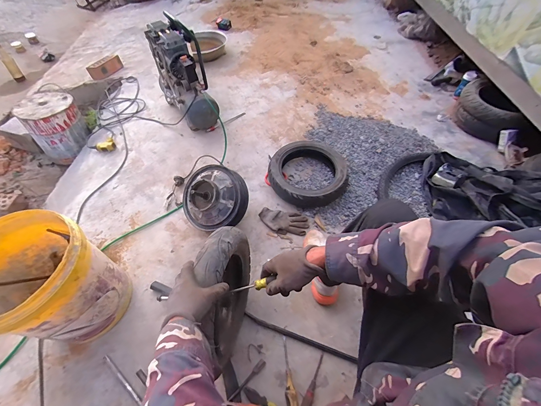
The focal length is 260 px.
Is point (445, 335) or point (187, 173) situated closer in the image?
point (445, 335)

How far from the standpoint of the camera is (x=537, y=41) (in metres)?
1.037

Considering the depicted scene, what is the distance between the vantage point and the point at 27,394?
754 millimetres

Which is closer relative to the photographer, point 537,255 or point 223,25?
point 537,255

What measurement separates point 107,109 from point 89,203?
70.7cm

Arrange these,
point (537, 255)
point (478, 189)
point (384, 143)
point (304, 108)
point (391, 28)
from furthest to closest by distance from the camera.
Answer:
point (391, 28) → point (304, 108) → point (384, 143) → point (478, 189) → point (537, 255)

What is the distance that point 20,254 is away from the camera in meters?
0.772

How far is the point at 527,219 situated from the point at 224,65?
1.888 m

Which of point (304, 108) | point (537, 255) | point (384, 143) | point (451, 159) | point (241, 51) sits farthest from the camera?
point (241, 51)

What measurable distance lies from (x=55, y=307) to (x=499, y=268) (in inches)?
34.73

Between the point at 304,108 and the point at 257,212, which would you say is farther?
the point at 304,108

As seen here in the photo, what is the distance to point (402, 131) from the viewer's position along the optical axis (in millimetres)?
1425

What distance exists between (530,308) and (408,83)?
1796 millimetres

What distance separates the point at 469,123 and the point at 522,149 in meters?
0.256

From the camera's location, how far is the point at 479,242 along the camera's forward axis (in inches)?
13.29

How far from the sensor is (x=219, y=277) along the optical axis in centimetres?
57.5

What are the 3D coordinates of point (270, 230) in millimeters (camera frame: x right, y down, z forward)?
(-1, 115, 1079)

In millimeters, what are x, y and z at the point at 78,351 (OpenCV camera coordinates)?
(-606, 468, 821)

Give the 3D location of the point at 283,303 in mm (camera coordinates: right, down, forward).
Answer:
(44, 350, 907)

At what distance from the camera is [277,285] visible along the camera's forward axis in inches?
19.63

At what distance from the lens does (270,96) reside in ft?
5.335

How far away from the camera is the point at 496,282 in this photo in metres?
0.280

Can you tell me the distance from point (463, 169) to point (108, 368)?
5.039ft
